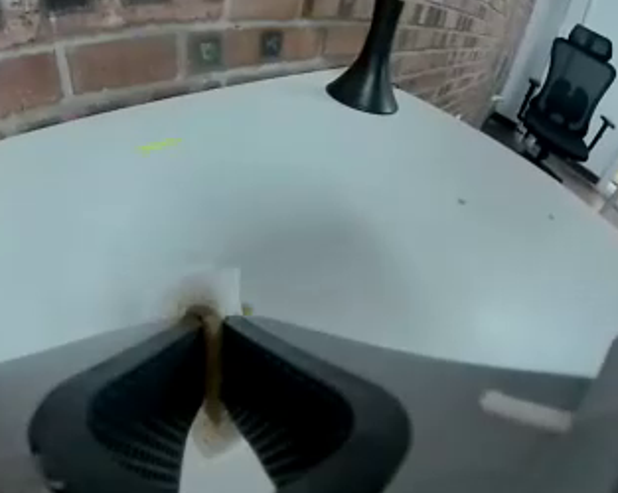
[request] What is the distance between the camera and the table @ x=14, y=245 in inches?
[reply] Close to 4.7 inches.
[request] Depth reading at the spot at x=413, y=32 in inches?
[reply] The depth is 23.4 inches.
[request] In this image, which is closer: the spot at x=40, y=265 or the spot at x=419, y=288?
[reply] The spot at x=40, y=265 is closest.
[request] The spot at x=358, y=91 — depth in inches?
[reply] Depth: 13.7 inches.
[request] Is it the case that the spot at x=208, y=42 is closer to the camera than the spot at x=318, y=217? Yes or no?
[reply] No.
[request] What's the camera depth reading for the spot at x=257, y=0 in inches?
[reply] The camera is 10.4 inches from the spot at x=257, y=0.
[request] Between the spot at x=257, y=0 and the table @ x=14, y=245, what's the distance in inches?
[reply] Roughly 13.6 inches in a straight line.
